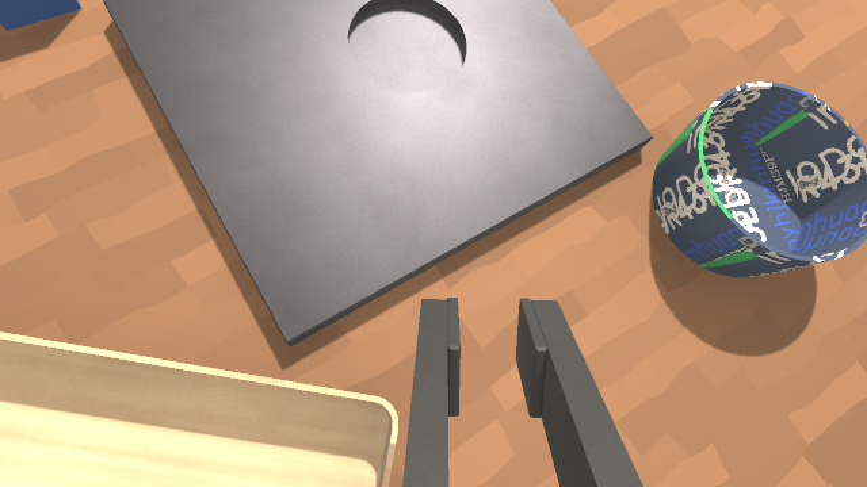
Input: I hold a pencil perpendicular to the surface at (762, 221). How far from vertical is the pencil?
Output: 0 degrees
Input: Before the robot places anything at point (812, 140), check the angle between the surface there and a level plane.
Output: 87 degrees
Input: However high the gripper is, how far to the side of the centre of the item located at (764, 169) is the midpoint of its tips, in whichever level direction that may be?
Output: 125 millimetres
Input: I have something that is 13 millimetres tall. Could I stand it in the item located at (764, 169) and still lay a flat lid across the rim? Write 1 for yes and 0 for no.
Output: 1
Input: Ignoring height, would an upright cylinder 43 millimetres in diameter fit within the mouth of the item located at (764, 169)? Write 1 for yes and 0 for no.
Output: 1
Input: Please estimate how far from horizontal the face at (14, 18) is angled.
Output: 90 degrees
